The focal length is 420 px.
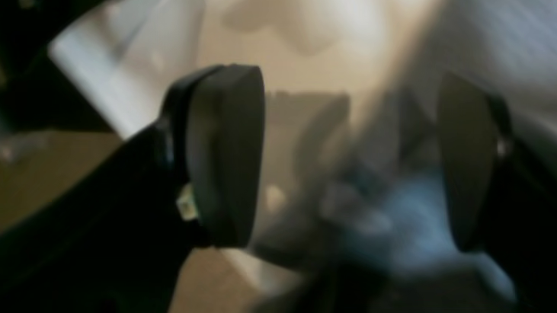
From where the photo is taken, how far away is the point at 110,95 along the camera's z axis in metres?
0.290

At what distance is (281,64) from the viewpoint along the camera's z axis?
0.229 m

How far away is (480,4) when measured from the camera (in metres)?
0.178

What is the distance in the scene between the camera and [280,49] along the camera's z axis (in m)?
0.228

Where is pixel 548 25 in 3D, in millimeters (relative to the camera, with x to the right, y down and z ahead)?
(116, -57, 162)

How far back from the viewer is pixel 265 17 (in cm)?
23.0

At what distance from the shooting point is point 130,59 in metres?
0.279

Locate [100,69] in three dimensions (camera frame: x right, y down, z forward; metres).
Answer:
(-0.113, -0.057, 0.291)

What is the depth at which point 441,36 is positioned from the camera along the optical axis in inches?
7.38

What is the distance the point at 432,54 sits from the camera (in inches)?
7.49

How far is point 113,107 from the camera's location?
0.290 m

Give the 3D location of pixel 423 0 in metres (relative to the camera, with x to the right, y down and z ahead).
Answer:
(0.069, -0.075, 0.189)

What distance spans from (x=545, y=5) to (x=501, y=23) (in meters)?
0.019
